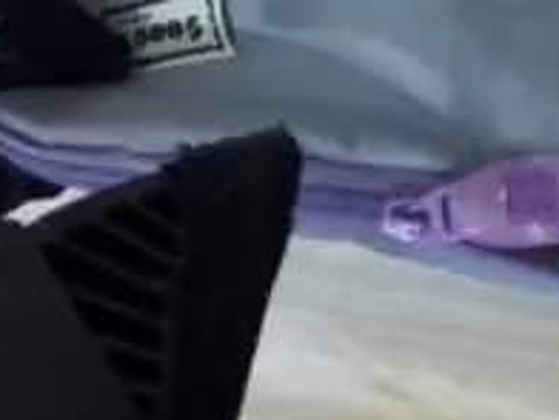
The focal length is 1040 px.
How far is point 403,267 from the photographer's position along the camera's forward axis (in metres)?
0.388

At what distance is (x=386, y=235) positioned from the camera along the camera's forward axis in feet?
0.757

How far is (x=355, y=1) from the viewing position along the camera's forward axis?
240 millimetres

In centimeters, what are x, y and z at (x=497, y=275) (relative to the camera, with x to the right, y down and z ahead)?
(4.8, 1.5, 23.0)

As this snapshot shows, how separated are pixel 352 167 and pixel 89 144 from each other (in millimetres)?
60

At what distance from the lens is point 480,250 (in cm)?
22.0

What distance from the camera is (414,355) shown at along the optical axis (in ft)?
1.390

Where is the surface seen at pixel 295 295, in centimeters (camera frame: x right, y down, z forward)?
(0.7, 3.2, 41.5)

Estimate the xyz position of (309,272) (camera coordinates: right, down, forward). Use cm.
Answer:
(1.2, 2.3, 40.3)

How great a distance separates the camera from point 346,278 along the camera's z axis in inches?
15.78

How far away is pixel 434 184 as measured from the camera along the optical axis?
0.221 metres

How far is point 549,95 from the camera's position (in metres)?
0.210

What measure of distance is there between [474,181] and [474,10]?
39 mm

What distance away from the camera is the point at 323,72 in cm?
24.3
